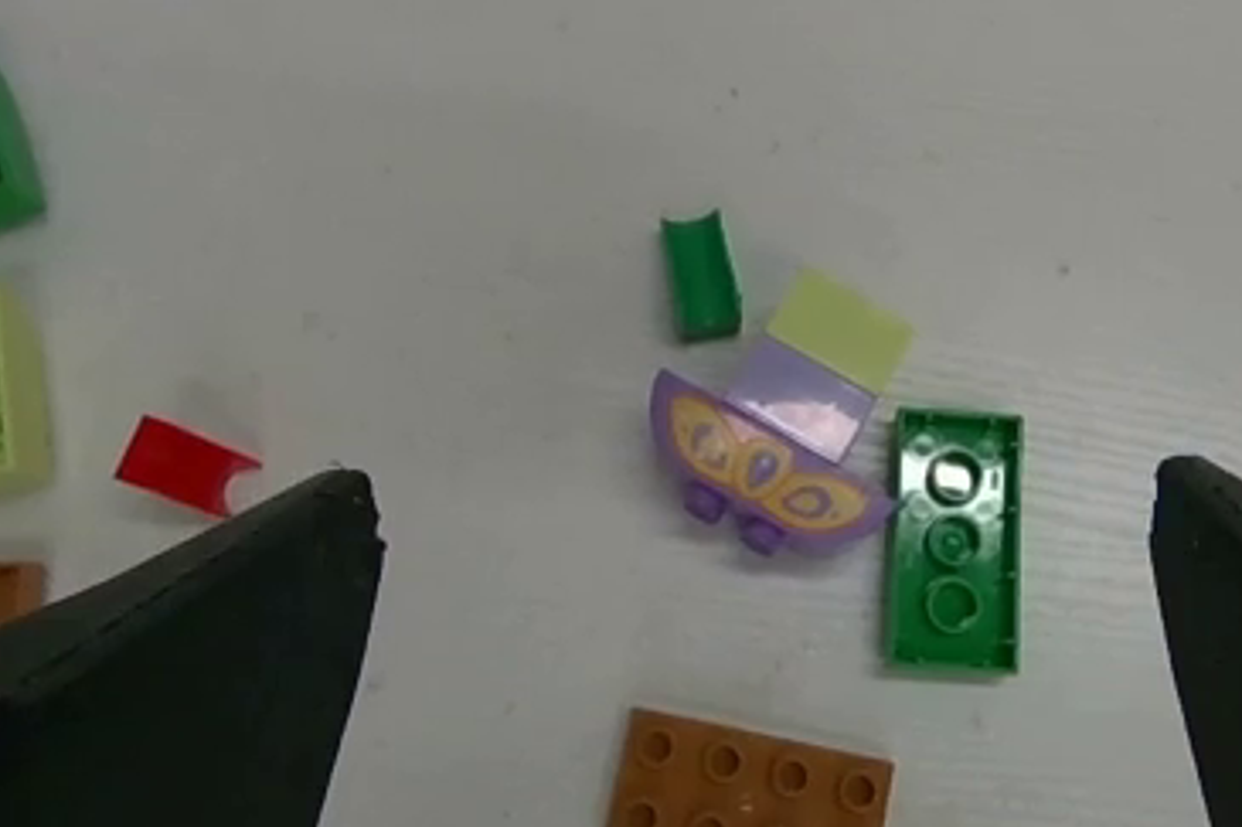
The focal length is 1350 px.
Prompt: From this vantage point, how far off is the small green lego at [957, 461] in cm?
Response: 34.2 centimeters.

Prompt: From this vantage point, how far off is the orange-brown brick at [709, 794] in cm?
Response: 30.9 centimeters.

Prompt: teleop here, will the small green lego at [957, 461] fit between the pads at 2 centimeters open? Answer yes or no.
Response: No.

Prompt: Give an estimate of the overall length of the small green lego at [957, 461]. In cm, please.
Response: 6.3 centimeters.

